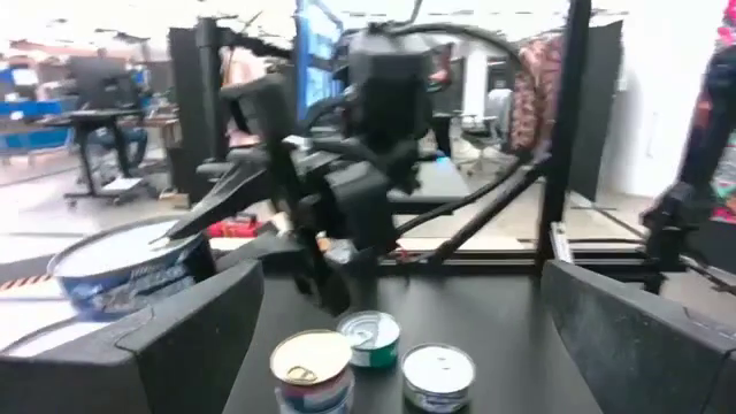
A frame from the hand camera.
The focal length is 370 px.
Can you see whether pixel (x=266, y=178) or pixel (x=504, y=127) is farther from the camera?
pixel (x=504, y=127)
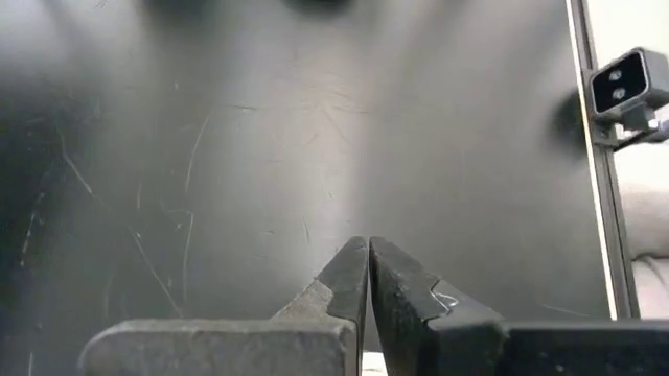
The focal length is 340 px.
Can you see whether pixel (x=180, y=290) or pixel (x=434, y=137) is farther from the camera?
pixel (x=434, y=137)
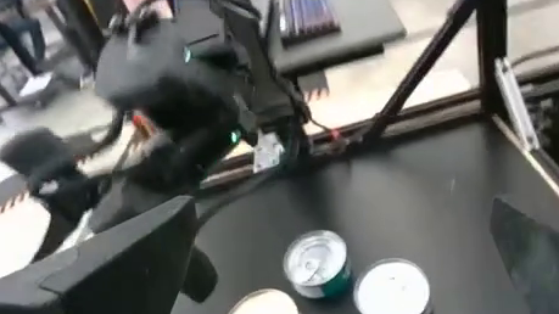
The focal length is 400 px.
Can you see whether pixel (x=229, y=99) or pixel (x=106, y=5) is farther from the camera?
pixel (x=106, y=5)
